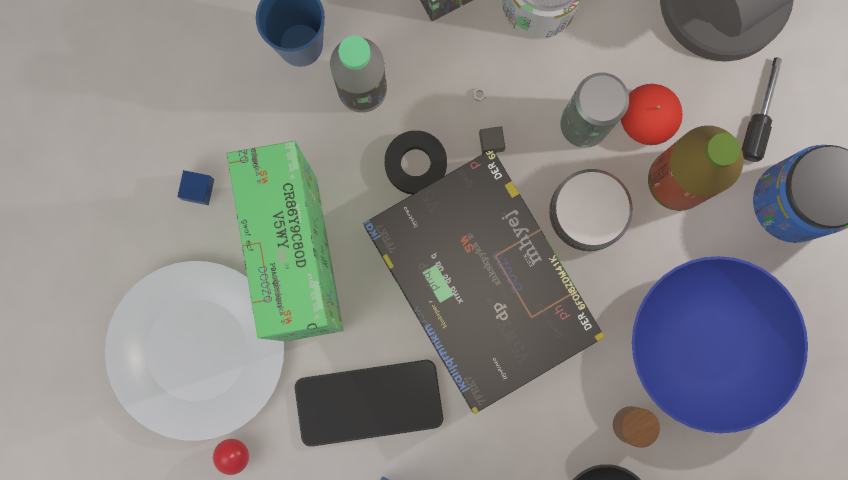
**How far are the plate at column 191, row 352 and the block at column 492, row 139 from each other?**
About 0.39 m.

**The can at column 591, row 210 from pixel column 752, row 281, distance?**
About 0.18 m.

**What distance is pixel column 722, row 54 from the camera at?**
About 1.30 m.

